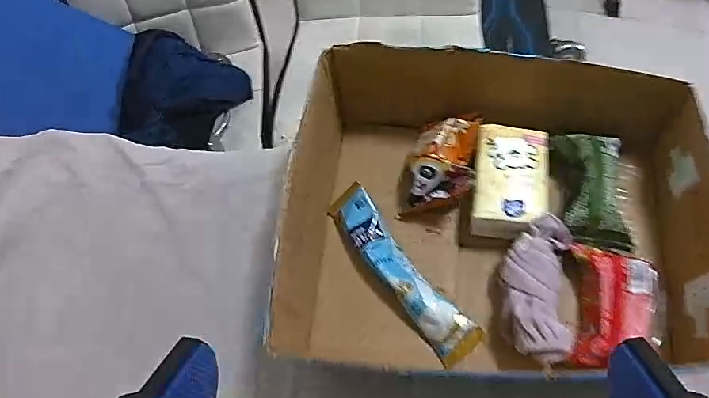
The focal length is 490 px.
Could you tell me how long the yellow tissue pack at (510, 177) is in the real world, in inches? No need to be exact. 4 inches.
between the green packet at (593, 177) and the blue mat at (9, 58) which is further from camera The blue mat.
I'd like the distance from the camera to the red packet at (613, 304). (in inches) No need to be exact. 14 inches.
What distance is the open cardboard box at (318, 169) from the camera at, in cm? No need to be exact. 40 centimeters.
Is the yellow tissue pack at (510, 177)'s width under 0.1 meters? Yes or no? Yes.
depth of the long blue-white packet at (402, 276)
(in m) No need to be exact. 0.38 meters.
